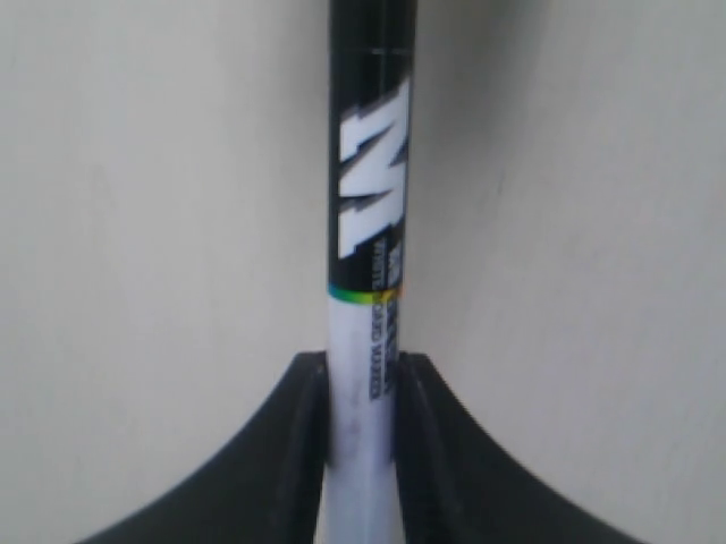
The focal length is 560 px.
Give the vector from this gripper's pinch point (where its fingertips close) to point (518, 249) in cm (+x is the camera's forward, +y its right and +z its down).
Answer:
(1.1, 3.5, -3.1)

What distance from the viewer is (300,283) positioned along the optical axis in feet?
0.535

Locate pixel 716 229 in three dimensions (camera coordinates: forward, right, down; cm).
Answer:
(11.2, 7.1, -0.3)

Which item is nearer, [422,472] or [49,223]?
[422,472]

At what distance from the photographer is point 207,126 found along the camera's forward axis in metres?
0.161

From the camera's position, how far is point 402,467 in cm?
10.3

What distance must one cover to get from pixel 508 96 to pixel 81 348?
0.612 feet

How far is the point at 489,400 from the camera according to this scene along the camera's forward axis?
0.147 meters

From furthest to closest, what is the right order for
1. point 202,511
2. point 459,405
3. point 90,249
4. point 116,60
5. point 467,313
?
point 90,249 → point 116,60 → point 467,313 → point 459,405 → point 202,511

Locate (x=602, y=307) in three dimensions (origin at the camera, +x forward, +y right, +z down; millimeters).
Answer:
(126, 54, 14)

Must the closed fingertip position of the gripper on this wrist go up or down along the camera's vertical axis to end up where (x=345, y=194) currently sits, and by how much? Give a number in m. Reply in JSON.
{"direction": "up", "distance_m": 0.040}

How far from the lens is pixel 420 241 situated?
14.2cm

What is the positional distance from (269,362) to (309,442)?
0.316 feet

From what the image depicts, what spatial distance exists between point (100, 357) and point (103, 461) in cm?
5.2

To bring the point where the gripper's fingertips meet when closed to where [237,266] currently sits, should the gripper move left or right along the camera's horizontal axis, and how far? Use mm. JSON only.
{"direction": "left", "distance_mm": 40}

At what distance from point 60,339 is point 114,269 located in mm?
51

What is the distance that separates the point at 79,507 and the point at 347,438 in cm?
21.4

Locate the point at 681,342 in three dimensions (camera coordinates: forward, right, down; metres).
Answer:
(0.121, 0.069, 0.021)

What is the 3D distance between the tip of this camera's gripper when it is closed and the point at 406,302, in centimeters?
3.5

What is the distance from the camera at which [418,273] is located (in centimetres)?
14.5

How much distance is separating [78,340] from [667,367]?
0.201 metres

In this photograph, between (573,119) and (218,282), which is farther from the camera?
(218,282)

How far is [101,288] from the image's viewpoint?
0.203m

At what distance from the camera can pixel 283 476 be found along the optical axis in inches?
2.83

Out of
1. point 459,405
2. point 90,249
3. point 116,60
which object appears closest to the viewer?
point 459,405

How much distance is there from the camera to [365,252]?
0.303 feet
